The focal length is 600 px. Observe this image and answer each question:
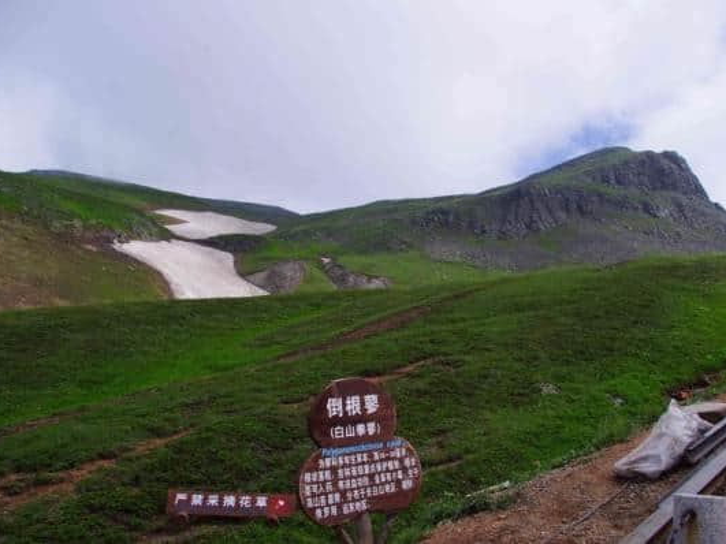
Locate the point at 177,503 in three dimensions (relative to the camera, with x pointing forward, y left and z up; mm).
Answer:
(12056, 3741, -4664)

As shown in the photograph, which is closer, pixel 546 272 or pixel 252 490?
pixel 252 490

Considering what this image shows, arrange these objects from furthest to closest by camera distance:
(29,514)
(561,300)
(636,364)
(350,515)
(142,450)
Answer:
(561,300) → (636,364) → (142,450) → (29,514) → (350,515)

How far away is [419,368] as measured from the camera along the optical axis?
105 feet

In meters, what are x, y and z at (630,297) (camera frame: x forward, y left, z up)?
(43.45, -19.35, -1.83)

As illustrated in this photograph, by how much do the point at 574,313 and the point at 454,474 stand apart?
23066 millimetres

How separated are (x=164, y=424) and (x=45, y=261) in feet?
166

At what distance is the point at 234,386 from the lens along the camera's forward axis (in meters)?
31.6

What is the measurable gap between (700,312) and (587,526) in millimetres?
34330

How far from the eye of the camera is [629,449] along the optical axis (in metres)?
16.8

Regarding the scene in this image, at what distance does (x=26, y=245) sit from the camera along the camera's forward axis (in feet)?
223

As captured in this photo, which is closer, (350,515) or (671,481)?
(350,515)

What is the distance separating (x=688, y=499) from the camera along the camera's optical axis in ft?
25.4

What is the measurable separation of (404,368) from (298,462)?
458 inches

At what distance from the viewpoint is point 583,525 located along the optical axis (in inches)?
465

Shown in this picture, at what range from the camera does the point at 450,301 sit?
2014 inches

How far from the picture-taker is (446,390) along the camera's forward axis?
28616mm

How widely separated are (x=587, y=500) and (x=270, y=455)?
41.5 feet

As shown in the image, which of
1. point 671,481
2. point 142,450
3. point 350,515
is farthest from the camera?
point 142,450

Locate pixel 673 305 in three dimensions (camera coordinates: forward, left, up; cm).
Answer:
(4175, -2152, -233)

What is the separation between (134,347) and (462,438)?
1032 inches

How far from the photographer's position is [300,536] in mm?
17614

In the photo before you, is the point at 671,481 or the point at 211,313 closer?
the point at 671,481
